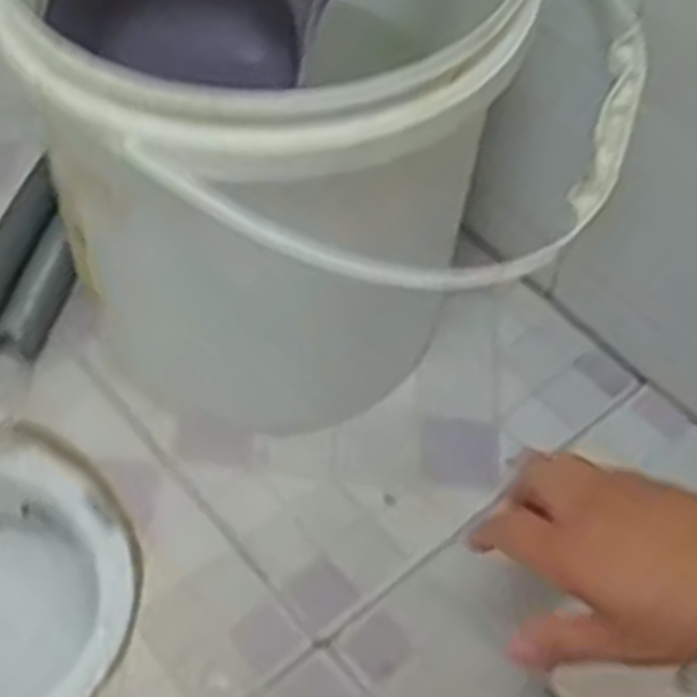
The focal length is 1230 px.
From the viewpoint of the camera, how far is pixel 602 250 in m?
0.817

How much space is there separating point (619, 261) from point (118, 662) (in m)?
0.396

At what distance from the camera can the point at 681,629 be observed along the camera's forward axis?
0.510 m

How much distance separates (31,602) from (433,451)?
291 mm

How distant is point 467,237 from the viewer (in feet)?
2.939

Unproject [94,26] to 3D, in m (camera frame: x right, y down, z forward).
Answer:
(-0.165, -0.210, 0.778)

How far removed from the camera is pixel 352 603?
748 millimetres

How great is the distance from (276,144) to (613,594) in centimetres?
24.0

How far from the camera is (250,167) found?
565 mm

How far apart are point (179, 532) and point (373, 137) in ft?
0.986

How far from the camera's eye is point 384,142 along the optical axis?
0.592m

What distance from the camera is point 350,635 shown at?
730mm

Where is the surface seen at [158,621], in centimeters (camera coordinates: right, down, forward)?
(-11.0, 15.4, 72.3)

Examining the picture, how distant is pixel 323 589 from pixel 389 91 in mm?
322

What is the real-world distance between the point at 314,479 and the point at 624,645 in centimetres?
28.7

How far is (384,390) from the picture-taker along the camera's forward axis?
0.812 metres

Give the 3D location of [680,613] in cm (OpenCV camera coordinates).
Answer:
(12.8, 10.1, 50.9)

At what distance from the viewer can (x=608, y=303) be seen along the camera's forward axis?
0.835 metres
